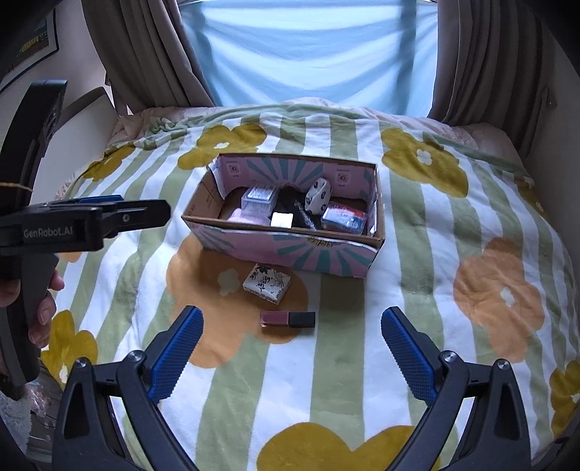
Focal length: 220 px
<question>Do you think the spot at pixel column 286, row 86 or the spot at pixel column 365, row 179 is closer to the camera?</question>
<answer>the spot at pixel column 365, row 179</answer>
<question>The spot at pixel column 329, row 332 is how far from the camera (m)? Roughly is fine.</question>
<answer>0.30 m</answer>
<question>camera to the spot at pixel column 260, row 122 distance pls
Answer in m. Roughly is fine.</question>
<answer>0.59 m</answer>
